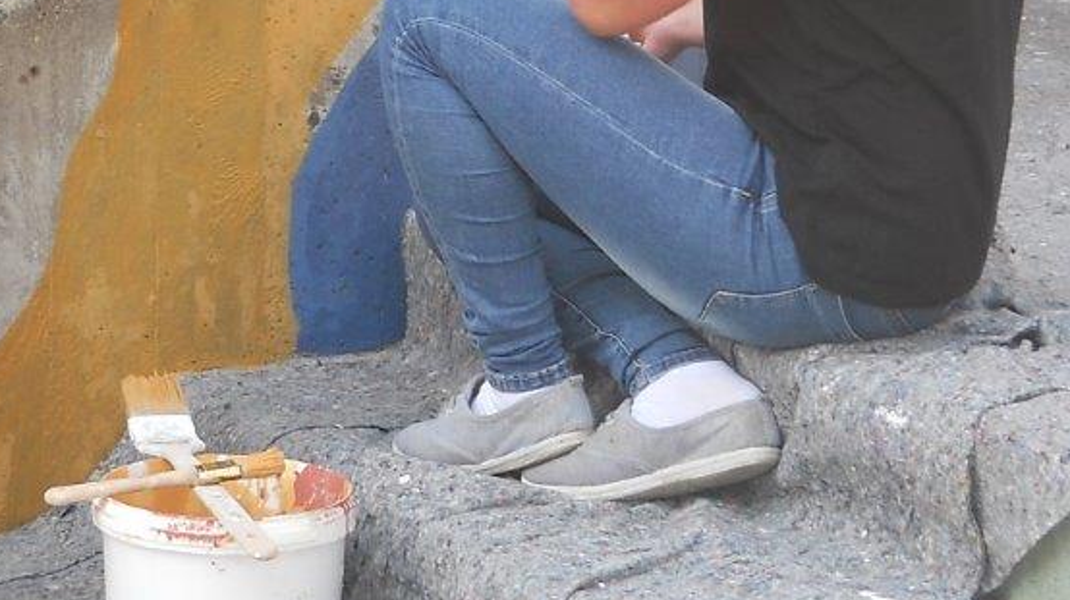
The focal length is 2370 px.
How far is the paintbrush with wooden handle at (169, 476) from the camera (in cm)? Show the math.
Edges: (42, 496), (289, 460)
Actual size ≈ 25.4 cm
Apparent size = √((289 - 42)² + (496 - 460)²) = 250 px
Distance = focal length · actual size / apparent size = 2370 · 25.4 / 250 = 240.8 cm
